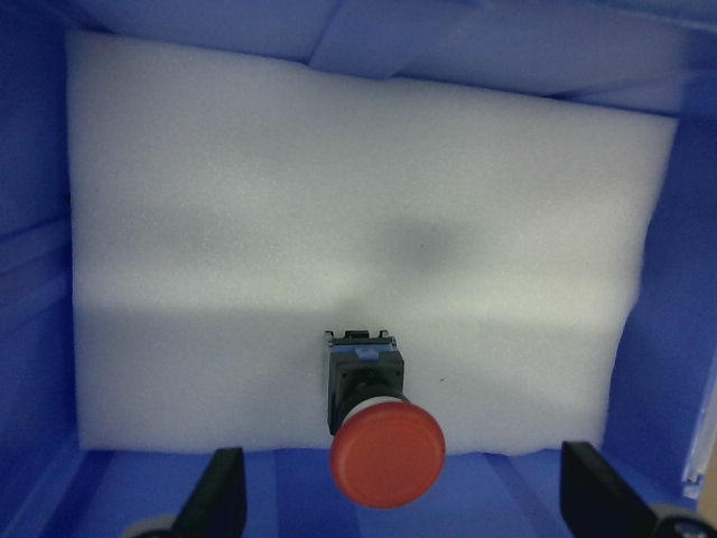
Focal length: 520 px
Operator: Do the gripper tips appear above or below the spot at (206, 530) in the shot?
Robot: Above.
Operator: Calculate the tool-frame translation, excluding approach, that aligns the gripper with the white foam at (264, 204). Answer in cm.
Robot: Left 5.3 cm, then up 7.8 cm.
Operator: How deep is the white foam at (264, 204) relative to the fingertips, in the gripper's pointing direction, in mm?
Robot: About 69 mm.
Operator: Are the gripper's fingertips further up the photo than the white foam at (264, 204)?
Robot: No.
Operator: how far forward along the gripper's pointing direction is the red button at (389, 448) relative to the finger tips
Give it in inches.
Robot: About 0.3 in.
